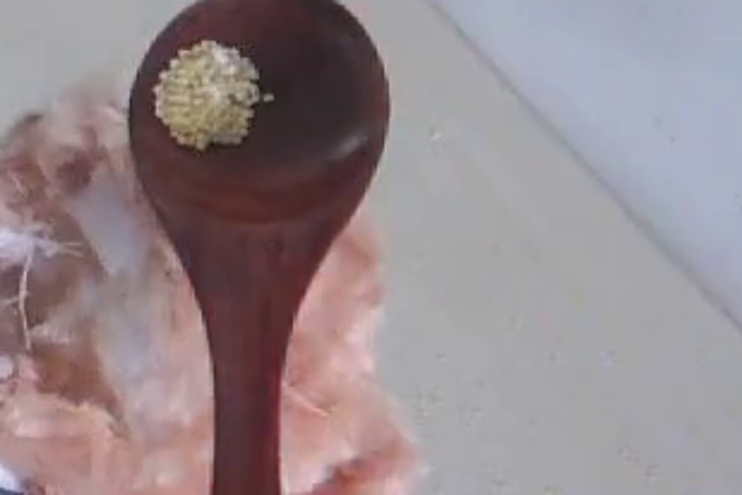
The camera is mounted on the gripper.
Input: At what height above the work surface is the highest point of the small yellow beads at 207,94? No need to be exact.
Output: 29cm.
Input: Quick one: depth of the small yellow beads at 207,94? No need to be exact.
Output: 14cm.
